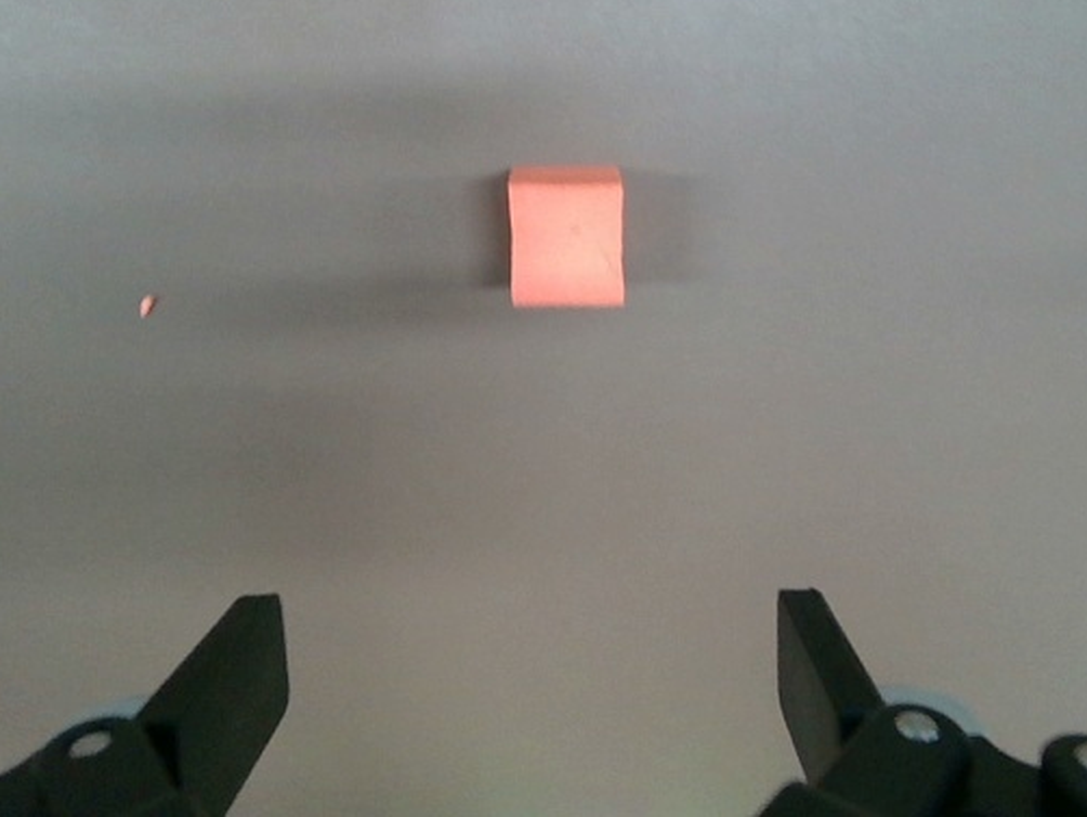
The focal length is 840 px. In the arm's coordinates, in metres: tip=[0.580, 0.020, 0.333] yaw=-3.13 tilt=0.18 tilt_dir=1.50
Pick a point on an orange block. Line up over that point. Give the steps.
Orange block: at (566, 209)
Spot straight below the gripper: (569, 258)
Offset right in the picture: about -0.001 m
Offset up in the picture: about 0.025 m
Picture right, in the arm's axes = (cos(yaw), sin(yaw)) = (cos(-3.13), sin(-3.13)) = (-1.000, -0.012)
Picture up, in the arm's axes = (-sin(yaw), cos(yaw)) = (0.012, -1.000)
Move = offset right * picture right + offset up * picture up = -0.001 * (-1.000, -0.012) + 0.025 * (0.012, -1.000) = (0.001, -0.025) m
Target = tip + move = (0.580, 0.020) + (0.001, -0.025) = (0.581, -0.005) m
Distance to move = sqrt(0.001^2 + (-0.025)^2) = 0.025 m
Lined up before the move (within 0.02 m)? 0.025 >= 0.02, so no
